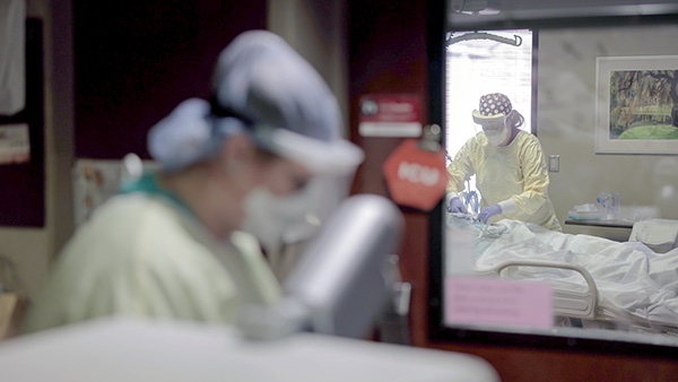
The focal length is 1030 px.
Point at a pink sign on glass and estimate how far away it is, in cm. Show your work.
Position in the image: (497, 302)
Edge pixels: (445, 298), (550, 306)
Apparent size = sqrt((550 - 445)^2 + (306 - 298)^2) = 105 px
True size ≈ 27.3 cm
Depth = focal length * true size / apparent size = 1030 * 27.3 / 105 = 267.8 cm
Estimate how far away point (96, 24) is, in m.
2.709
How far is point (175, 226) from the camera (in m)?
2.035
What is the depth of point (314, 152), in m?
2.048
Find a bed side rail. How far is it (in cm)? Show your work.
Position in the image: (559, 294)
Edge pixels: (504, 261), (597, 306)
Apparent size = sqrt((597 - 504)^2 + (306 - 261)^2) = 103 px
True size ≈ 44.6 cm
Depth = focal length * true size / apparent size = 1030 * 44.6 / 103 = 446.0 cm
